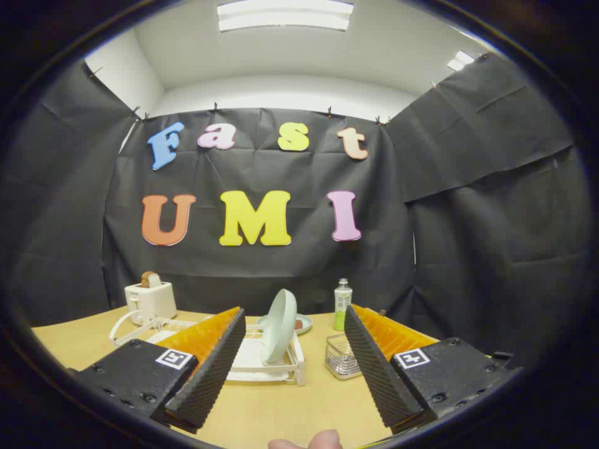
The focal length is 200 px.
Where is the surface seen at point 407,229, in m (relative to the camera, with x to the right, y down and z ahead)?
(0.618, 0.027, 1.039)

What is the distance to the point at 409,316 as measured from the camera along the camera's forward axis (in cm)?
93.3

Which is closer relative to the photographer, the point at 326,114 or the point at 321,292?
the point at 321,292

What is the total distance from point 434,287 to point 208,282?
1.162 m

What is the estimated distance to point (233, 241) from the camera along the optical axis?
3.100 ft

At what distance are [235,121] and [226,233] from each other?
2.672 ft

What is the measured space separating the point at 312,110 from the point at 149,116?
4.308ft

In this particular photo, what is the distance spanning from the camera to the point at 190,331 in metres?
0.089

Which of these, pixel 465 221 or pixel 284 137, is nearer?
pixel 465 221

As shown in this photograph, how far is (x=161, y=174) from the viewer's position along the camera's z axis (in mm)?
912

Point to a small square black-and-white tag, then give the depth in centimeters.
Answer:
(174, 358), 5.3 centimeters

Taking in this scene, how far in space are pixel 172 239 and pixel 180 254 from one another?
95 millimetres

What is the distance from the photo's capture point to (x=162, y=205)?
2.912 feet

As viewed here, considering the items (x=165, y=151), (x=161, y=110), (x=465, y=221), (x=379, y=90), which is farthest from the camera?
(x=379, y=90)

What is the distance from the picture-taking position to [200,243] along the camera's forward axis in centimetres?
90.7

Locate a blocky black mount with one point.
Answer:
(138, 374)

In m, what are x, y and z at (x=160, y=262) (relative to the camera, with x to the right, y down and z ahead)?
(-0.712, 0.221, 0.833)

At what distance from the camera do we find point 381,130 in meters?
1.194

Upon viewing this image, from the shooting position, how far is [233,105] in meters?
1.136
